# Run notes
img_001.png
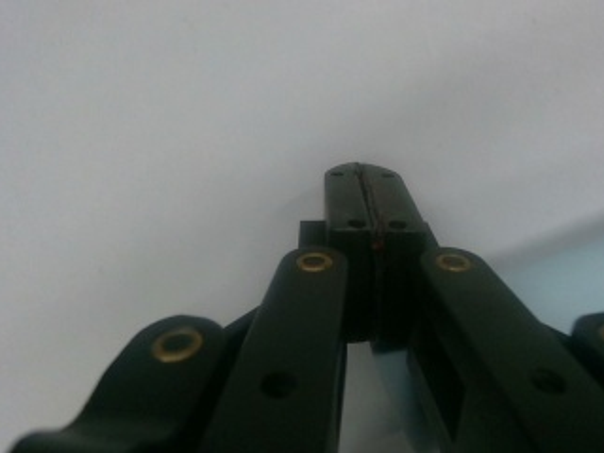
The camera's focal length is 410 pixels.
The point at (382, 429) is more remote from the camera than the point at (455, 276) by 0.020 m.
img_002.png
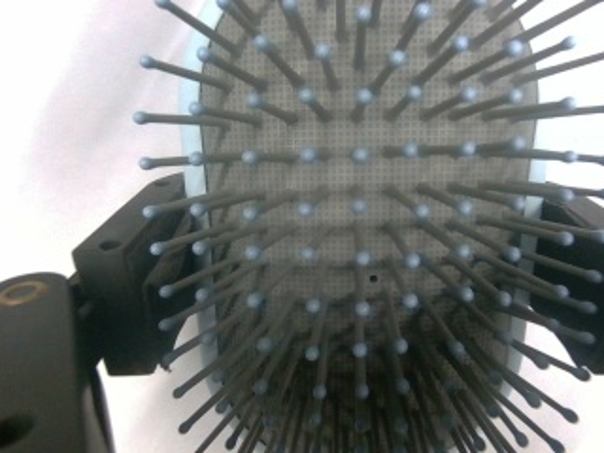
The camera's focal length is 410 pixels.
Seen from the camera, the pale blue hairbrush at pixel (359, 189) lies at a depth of 0.088 m.
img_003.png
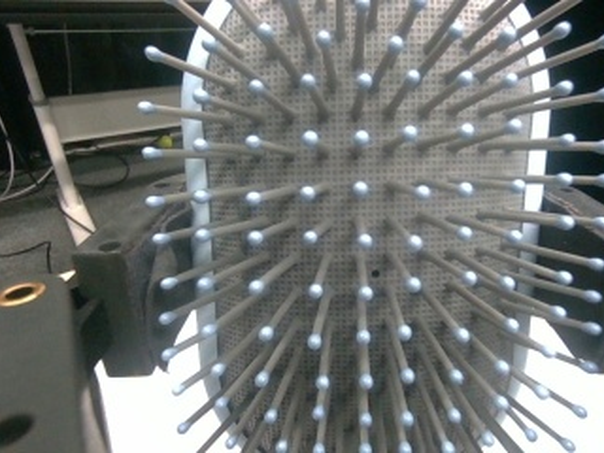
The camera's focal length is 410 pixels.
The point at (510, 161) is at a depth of 0.091 m.
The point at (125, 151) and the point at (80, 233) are 0.648 m apart.
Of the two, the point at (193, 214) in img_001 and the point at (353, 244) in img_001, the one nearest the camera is the point at (353, 244) in img_001.
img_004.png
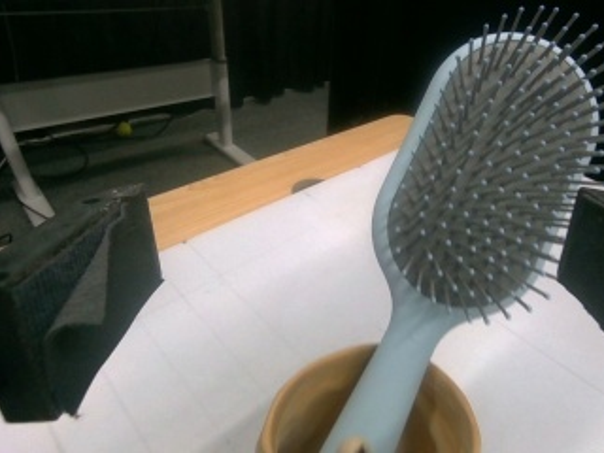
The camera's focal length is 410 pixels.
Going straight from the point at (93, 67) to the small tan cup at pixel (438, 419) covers 1.702 m.
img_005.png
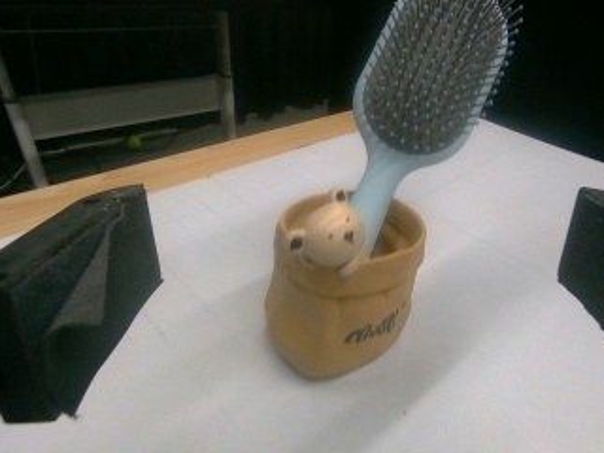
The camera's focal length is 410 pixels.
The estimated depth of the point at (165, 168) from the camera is 0.448 m.
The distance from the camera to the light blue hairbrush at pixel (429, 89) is 0.216 m.
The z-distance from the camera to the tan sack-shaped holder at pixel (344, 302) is 0.190 m.
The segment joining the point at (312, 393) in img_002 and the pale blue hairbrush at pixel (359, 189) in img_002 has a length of 0.050 m.
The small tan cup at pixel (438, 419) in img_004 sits 0.154 m from the camera.
